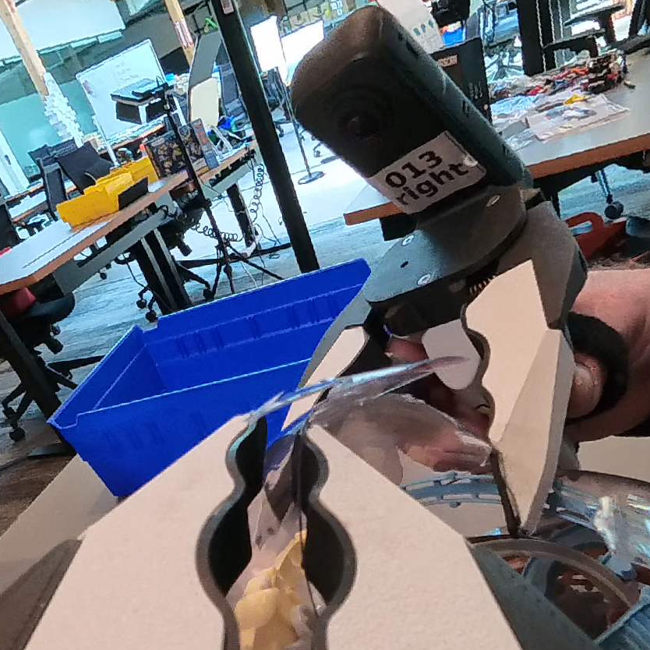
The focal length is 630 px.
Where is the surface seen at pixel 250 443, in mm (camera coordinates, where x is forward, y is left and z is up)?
(120, 15, -24)

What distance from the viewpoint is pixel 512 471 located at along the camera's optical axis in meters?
0.169

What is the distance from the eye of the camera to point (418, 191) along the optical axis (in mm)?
285

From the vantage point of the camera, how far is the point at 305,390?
18.1 cm

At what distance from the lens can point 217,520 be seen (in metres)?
0.093

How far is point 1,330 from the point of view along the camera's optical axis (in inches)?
93.06

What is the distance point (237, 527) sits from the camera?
0.096 meters

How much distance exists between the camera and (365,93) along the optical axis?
24.7 centimetres

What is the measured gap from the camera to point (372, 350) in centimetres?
26.4

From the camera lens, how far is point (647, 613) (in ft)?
0.469
